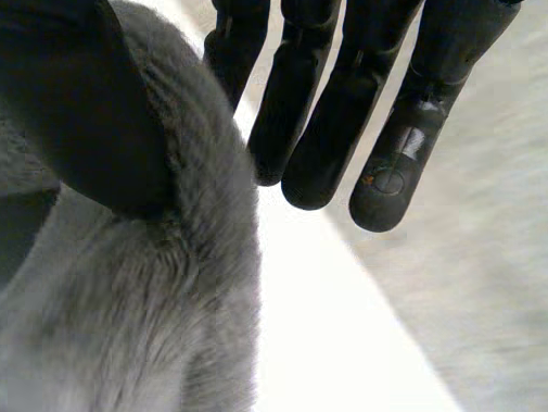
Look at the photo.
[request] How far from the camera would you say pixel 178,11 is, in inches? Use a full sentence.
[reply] The distance from the camera to pixel 178,11 is 29.5 in.
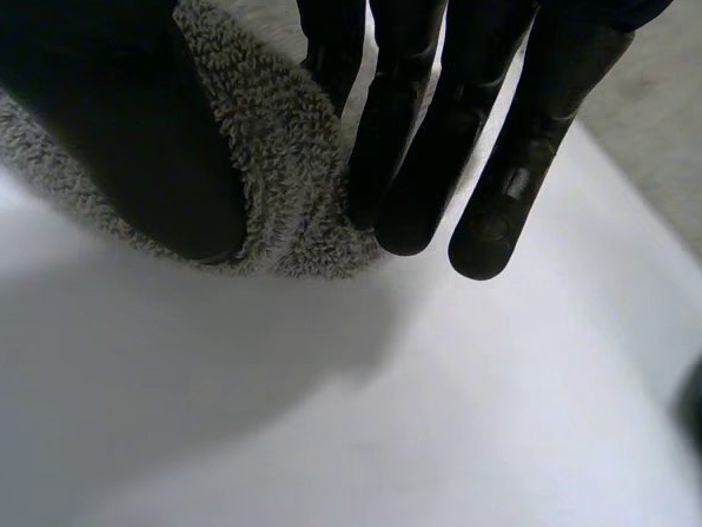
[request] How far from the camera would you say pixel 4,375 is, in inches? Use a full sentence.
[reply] The distance from the camera to pixel 4,375 is 4.2 in.
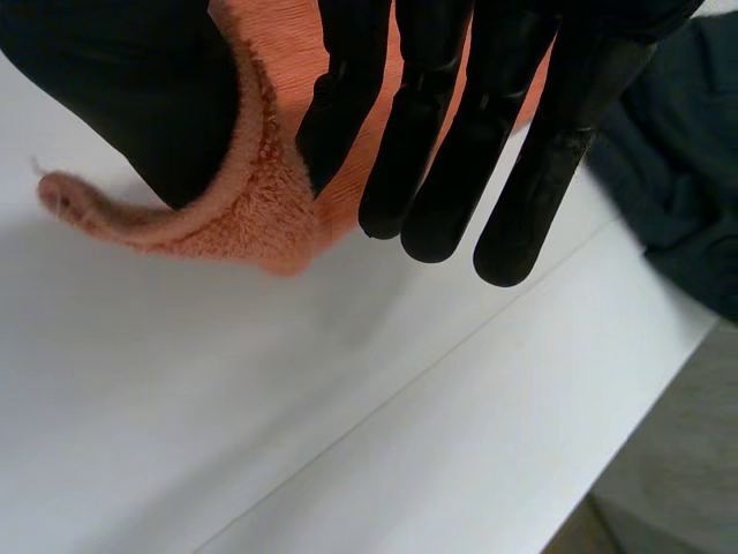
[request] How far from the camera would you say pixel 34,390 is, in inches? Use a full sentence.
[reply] The distance from the camera to pixel 34,390 is 6.6 in.
